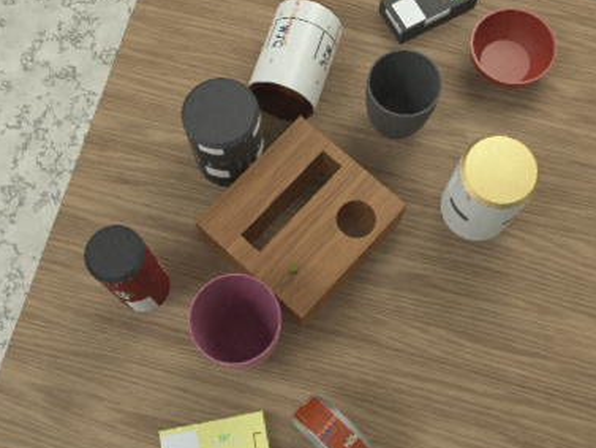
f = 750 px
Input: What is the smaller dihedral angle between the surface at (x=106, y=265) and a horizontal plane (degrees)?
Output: Approx. 0 degrees.
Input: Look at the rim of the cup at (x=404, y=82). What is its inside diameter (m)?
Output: Approx. 0.070 m.
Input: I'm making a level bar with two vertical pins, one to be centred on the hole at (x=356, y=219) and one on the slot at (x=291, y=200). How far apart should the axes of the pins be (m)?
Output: Approx. 0.066 m.
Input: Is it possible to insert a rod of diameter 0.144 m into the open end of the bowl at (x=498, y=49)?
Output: No.
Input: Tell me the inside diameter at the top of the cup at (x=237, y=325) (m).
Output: Approx. 0.076 m.
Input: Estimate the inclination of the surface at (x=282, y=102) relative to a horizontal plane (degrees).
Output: Approx. 90 degrees.
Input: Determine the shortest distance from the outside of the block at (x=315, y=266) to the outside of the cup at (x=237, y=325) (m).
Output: Approx. 0.012 m.
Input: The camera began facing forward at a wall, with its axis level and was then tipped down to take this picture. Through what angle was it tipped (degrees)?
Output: Approx. 72 degrees.
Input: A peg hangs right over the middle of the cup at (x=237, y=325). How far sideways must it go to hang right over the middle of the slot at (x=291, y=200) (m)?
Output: Approx. 0.138 m.
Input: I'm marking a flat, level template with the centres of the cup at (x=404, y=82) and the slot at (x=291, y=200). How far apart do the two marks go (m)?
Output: Approx. 0.160 m.
